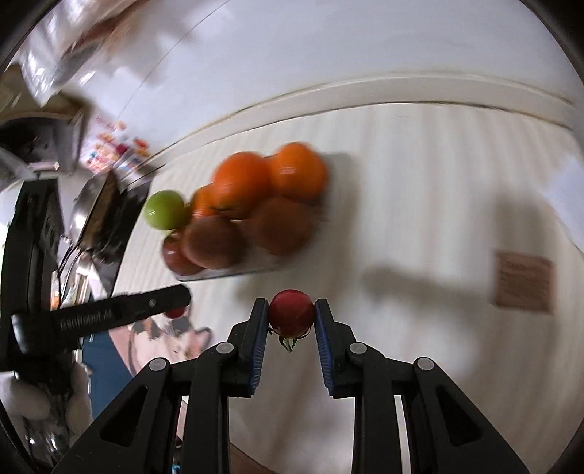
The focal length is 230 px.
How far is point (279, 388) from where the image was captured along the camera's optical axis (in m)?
0.19

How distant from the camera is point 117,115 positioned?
39.3 centimetres

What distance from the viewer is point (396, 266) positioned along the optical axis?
17.8 cm

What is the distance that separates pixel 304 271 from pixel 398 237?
0.10 m

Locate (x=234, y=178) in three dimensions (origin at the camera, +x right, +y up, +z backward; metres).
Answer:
(-0.056, 0.069, -0.212)

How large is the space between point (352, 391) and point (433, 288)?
13.3 cm

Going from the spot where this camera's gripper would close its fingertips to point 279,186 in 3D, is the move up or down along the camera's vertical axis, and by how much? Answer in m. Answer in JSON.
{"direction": "up", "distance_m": 0.094}

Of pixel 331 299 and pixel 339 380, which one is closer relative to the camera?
pixel 339 380

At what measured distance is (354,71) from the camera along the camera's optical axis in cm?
22.8

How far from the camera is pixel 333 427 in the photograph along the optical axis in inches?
5.82

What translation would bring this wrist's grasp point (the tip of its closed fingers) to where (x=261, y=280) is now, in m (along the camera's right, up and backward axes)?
(-0.033, 0.001, -0.113)

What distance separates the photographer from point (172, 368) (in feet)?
0.21

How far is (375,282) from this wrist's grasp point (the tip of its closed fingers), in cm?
8.9

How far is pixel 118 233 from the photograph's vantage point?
565mm

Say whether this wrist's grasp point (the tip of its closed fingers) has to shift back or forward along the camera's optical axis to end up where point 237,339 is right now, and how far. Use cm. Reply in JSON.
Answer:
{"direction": "back", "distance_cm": 4.6}

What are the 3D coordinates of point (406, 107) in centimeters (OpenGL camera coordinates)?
(15.3, 18.7, -22.9)

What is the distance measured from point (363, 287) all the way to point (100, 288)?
2.746 feet

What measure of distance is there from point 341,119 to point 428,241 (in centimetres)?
21.0

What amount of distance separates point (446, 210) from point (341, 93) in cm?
22.1

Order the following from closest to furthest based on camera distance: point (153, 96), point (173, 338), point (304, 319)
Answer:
point (304, 319)
point (173, 338)
point (153, 96)

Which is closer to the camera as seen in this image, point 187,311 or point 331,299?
point 331,299

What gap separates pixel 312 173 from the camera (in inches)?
7.74

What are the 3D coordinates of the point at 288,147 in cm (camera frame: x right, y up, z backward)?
(-0.2, 9.4, -19.8)

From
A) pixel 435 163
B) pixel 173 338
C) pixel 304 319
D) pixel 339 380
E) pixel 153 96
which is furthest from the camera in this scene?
pixel 153 96

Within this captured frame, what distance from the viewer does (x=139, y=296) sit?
13.1 cm

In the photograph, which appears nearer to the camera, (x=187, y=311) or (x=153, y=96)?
(x=187, y=311)

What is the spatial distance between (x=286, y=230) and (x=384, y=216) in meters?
0.09
